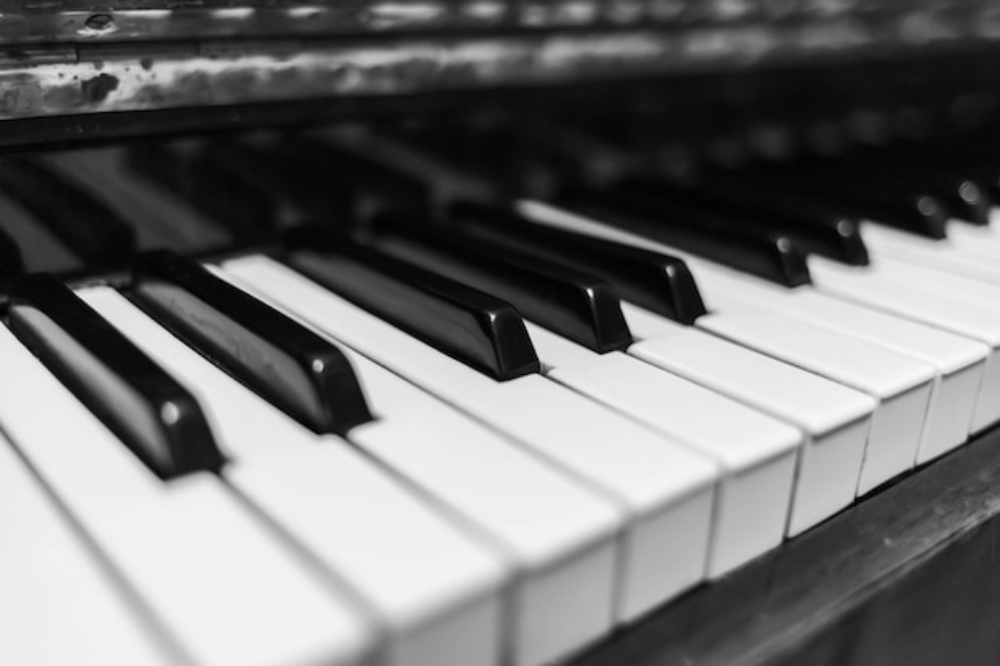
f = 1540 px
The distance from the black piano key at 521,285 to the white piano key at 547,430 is 0.081 m.
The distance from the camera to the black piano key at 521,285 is 0.401 m.
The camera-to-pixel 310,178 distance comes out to 0.447 m.
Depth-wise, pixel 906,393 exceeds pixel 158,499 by 0.062 m.
